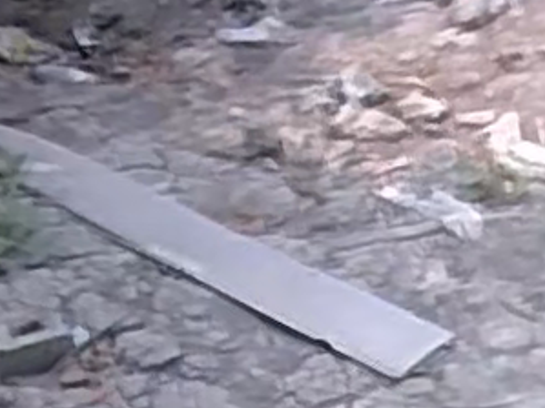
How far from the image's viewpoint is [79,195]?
167.8 cm

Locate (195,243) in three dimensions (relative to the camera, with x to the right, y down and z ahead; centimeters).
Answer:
(-9.9, 5.1, 160.0)

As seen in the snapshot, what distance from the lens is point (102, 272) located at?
1523 mm

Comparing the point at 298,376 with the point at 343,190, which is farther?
the point at 343,190

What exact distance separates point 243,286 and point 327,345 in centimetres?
14.4

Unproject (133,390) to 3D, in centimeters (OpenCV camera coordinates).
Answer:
(-15.4, 20.8, 136.4)

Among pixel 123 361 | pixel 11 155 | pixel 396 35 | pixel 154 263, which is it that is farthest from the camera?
pixel 396 35

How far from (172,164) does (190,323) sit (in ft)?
1.182

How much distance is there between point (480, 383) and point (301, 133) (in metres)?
0.549

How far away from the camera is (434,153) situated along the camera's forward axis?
179.9 cm

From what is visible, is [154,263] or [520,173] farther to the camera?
[520,173]

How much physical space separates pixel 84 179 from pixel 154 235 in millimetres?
164

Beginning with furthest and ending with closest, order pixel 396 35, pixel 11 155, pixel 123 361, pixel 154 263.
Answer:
pixel 396 35 > pixel 11 155 > pixel 154 263 > pixel 123 361

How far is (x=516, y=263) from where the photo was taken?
1627 mm

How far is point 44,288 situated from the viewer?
4.839 ft

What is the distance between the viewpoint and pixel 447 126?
6.068 feet

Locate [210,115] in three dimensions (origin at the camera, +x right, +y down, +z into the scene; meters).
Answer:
(-0.095, -0.135, 1.891)

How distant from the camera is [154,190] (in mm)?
1708

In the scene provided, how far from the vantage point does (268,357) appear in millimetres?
1433

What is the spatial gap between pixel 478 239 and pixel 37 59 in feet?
2.947

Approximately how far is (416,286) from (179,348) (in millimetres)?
322

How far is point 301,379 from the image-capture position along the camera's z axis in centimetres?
140.8

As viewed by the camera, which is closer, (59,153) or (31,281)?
(31,281)
